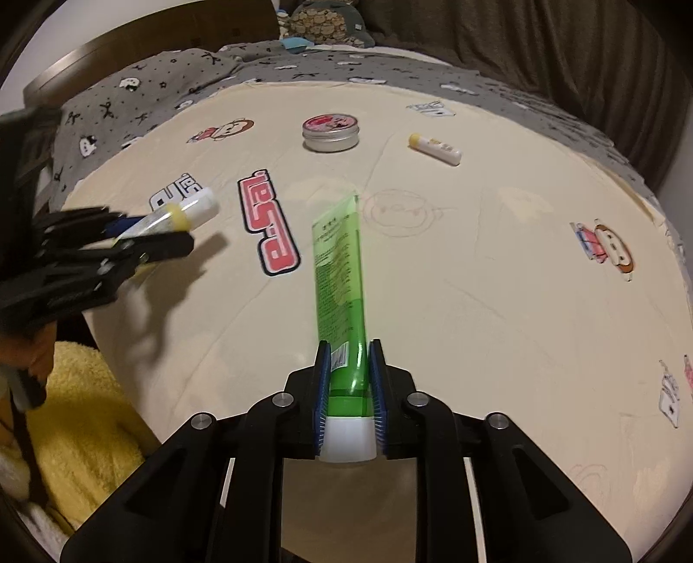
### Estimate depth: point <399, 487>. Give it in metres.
0.103m

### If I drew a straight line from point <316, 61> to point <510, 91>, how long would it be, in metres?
0.705m

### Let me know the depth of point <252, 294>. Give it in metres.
0.169m

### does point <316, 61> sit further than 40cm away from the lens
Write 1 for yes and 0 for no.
1

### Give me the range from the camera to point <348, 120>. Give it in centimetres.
27.2cm

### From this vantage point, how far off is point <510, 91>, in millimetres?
614mm

